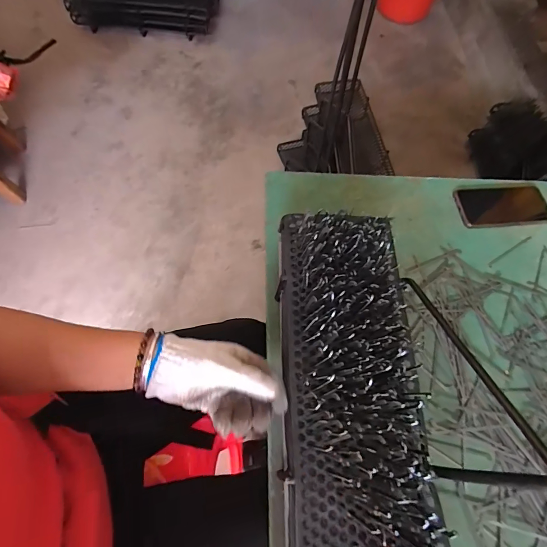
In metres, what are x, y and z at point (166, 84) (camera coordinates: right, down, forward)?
(-0.459, -0.814, 1.510)

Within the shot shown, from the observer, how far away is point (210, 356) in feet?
1.148

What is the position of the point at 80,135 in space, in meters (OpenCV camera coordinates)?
(-0.791, -0.568, 1.452)

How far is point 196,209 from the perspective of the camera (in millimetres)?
1317

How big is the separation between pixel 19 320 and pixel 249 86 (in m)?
1.668

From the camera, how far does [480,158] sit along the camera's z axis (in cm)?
138.6

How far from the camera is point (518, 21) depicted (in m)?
1.576

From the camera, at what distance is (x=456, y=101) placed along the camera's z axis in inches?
76.29

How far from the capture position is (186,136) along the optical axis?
4.808ft

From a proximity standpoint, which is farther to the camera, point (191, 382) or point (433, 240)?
point (433, 240)

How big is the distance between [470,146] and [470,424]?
1.359 m

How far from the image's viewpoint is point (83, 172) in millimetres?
1379

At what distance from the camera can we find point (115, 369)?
0.355 metres

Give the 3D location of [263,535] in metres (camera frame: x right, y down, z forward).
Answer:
(-0.013, 0.334, 0.465)

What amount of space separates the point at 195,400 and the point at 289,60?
1678mm

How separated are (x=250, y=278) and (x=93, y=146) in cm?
87.0

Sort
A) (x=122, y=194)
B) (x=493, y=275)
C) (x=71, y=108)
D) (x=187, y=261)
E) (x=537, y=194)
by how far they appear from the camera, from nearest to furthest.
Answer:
(x=493, y=275)
(x=537, y=194)
(x=187, y=261)
(x=122, y=194)
(x=71, y=108)

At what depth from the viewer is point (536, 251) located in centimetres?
58.1

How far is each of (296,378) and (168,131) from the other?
4.483ft

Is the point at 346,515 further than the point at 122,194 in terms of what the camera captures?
No

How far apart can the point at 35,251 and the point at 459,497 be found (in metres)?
1.340

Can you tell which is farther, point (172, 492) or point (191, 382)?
point (172, 492)

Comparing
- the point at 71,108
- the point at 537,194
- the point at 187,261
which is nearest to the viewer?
the point at 537,194
